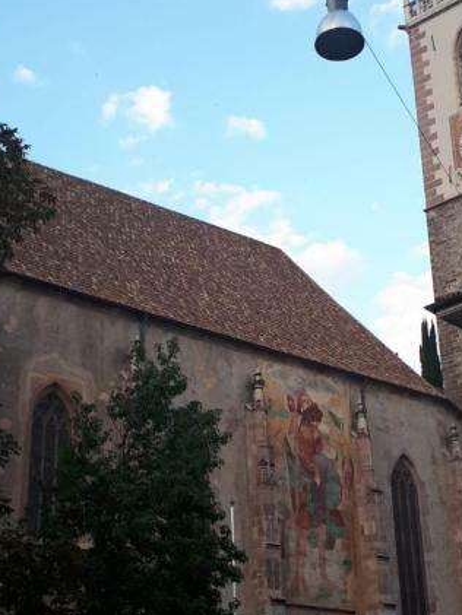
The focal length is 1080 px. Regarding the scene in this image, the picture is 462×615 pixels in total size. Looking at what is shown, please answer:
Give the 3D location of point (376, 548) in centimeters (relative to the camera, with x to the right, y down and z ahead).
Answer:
(401, 665, 2937)

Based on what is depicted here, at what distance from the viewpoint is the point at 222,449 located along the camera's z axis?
91.8 ft

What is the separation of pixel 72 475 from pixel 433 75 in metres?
30.3

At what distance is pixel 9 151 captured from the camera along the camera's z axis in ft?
40.2

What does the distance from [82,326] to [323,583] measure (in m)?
9.54

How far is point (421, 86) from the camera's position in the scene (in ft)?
137

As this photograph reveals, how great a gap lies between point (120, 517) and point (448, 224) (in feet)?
86.9

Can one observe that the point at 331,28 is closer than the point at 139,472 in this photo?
Yes

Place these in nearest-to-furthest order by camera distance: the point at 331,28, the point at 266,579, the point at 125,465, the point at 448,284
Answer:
the point at 331,28
the point at 125,465
the point at 266,579
the point at 448,284

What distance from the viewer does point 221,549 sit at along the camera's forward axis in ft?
50.9

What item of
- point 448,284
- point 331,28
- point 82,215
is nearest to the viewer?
point 331,28

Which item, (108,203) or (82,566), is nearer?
(82,566)

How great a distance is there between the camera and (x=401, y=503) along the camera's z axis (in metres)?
32.1

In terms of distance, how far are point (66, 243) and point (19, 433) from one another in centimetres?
649

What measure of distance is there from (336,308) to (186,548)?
76.0 feet

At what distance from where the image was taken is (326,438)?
100 ft

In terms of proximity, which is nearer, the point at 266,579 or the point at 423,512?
the point at 266,579

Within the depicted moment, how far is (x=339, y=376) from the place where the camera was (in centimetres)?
3172

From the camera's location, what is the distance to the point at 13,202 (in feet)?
39.4

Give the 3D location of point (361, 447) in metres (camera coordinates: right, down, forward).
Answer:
(3.76, 4.03, 30.75)

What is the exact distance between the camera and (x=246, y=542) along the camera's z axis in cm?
2745

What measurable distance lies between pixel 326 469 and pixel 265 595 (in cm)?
489

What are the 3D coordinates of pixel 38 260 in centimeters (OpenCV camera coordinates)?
(-477, -115, 2709)
